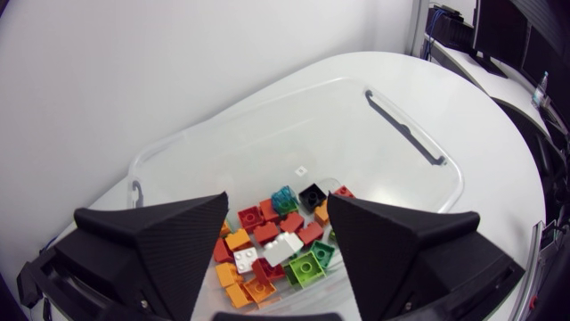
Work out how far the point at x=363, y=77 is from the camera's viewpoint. 54.8cm
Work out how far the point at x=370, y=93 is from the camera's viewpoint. 21.1cm
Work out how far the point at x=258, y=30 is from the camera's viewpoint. 45.4cm
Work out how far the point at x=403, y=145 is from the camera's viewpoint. 19.1cm
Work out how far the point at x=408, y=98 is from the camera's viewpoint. 46.7cm
